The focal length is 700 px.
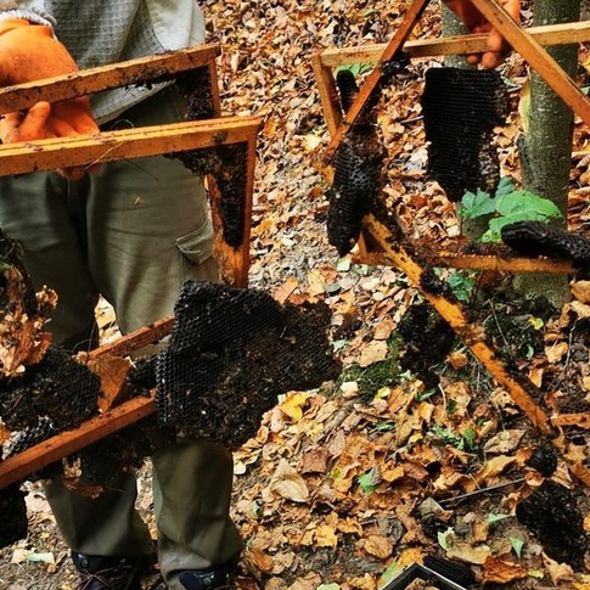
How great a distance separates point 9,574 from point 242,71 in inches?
209

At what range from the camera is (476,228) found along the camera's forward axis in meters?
3.48

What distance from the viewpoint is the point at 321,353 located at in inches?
74.5

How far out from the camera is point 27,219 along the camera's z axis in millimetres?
2260

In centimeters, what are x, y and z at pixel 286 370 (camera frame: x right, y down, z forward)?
(-2, 20, 186)

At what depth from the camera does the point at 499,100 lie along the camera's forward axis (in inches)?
72.7

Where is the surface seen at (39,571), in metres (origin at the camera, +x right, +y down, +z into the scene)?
(-1.24, 1.34, 3.41)

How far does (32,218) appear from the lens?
2.26 m

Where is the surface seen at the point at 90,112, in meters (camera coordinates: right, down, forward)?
(-0.59, -0.53, 2.00)

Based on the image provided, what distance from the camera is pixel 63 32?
7.09 ft

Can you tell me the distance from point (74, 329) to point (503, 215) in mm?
1654

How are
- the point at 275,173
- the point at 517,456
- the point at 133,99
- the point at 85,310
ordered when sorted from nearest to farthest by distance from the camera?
the point at 133,99 → the point at 85,310 → the point at 517,456 → the point at 275,173

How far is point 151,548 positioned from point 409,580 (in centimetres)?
126

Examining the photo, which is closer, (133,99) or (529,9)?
(133,99)

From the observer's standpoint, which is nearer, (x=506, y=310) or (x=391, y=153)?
(x=506, y=310)

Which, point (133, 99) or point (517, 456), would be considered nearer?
point (133, 99)

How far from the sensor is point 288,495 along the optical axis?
334cm

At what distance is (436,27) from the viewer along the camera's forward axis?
17.2ft

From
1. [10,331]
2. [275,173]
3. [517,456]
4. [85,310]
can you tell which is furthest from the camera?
[275,173]

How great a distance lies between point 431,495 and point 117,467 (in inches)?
62.9

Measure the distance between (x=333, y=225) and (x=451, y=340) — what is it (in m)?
0.60

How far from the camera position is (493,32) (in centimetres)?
175
